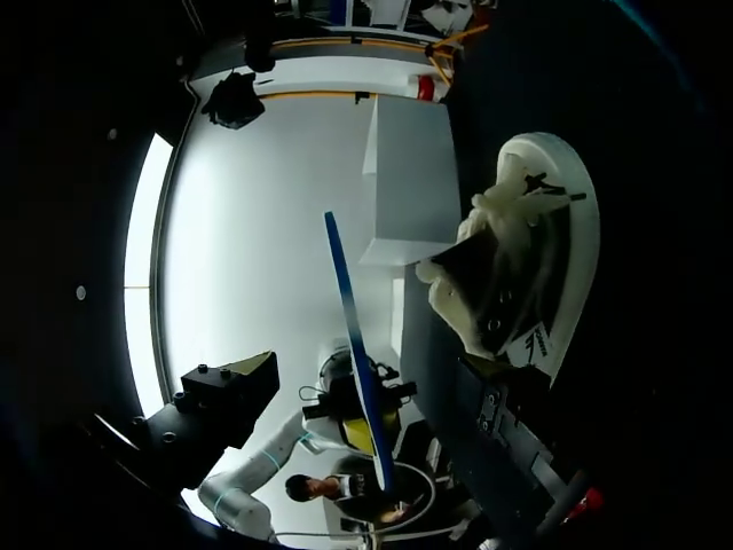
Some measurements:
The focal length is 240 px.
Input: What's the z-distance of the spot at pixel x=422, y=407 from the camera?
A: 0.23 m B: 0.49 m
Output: B
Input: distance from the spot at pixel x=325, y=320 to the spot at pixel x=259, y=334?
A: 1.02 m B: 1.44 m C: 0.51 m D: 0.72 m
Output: C
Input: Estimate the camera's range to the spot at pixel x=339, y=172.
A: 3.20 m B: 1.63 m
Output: B
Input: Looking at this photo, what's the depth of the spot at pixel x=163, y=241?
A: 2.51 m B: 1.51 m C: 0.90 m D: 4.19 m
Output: B
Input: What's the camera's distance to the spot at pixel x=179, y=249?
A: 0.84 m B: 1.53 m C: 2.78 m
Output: B
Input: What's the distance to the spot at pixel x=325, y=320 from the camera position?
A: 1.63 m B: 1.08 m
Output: A
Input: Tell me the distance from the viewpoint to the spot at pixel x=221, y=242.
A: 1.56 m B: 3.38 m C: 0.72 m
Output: A
